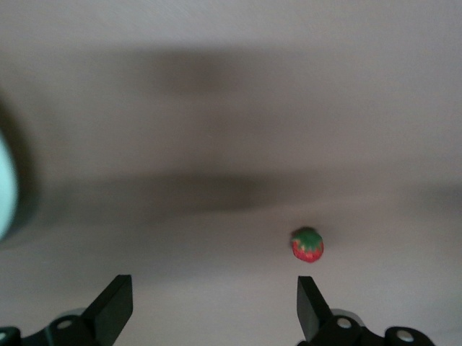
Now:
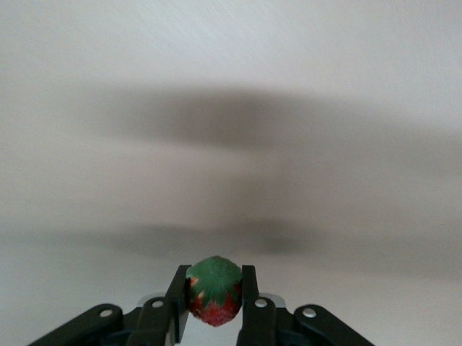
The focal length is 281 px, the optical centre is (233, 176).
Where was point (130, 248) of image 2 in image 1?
[203, 237]
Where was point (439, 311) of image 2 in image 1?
[432, 241]
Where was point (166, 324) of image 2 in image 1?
on the gripper
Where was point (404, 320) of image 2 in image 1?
[408, 253]
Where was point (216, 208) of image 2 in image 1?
[266, 197]
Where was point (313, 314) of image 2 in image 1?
on the gripper
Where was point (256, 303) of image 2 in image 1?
on the gripper
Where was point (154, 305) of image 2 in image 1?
on the gripper
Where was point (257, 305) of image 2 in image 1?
on the gripper
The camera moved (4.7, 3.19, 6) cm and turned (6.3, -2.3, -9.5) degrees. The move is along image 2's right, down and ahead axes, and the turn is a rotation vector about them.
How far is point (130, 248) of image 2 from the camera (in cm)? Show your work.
In image 1: (203, 237)
Lens distortion: small
Without the rotation = (203, 237) rotated by (-6.3, 2.3, 9.5) degrees = (201, 265)
Shift in x = 201 - 130 = 71 px
Pixels from centre = 201 - 233 = -32 px
Depth = (focal length · move right - pixels from centre · move ahead) / shift = (281 · 4.7 - (-32) · 6) / 71 = (1320.7 - (-192)) / 71 = 1512.7 / 71 = 21.3 cm
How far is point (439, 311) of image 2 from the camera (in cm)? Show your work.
In image 1: (432, 241)
Lens distortion: small
Without the rotation = (432, 241) rotated by (-6.3, 2.3, 9.5) degrees = (441, 313)
Shift in x = 441 - 439 = 2 px, too small to triangulate
Depth by eye ≈ 24.6 cm
